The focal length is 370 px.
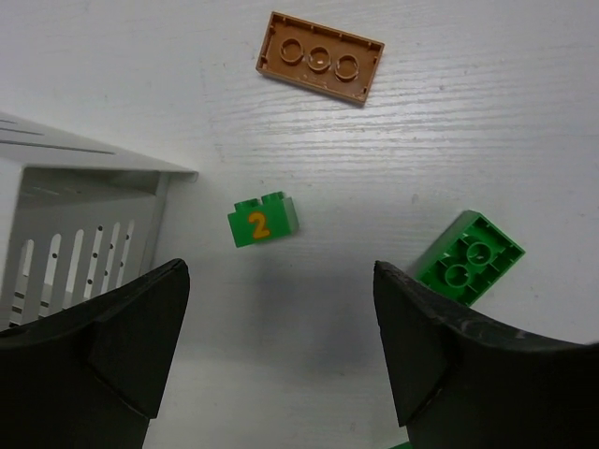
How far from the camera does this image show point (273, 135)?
0.220 meters

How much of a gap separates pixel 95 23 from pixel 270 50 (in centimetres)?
11.6

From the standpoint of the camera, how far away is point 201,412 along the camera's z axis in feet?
0.836

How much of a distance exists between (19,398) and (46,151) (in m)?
0.108

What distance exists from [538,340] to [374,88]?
0.562ft

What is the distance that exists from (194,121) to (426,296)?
0.588 ft

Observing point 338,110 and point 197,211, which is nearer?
point 338,110

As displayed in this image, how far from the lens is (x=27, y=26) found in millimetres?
234

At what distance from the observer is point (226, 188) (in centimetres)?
22.9

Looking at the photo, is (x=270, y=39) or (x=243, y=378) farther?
(x=243, y=378)

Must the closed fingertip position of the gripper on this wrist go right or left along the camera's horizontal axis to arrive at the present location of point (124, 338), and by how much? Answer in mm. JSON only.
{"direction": "left", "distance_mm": 38}

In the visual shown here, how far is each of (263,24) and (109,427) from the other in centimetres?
20.9

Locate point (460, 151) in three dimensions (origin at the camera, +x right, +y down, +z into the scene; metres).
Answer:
(0.095, -0.043, 0.206)

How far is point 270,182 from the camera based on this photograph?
22.5 centimetres

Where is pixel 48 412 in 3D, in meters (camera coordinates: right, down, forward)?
(-0.045, 0.034, 0.067)

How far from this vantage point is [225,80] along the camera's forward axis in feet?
0.722

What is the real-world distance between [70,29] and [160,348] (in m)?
0.221

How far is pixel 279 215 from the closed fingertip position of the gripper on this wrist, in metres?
0.052

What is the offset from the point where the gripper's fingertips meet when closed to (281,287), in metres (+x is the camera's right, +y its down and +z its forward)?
(-0.002, 0.021, 0.084)

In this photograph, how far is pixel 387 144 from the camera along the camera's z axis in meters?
0.211

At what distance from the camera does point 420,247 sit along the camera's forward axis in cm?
21.6

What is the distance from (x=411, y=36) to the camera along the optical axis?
0.660 ft

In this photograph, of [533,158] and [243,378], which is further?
[243,378]

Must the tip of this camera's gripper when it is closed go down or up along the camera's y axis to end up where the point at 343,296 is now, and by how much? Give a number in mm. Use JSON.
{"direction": "down", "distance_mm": 26}

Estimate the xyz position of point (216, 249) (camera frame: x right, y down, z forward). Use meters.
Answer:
(-0.049, 0.014, 0.236)
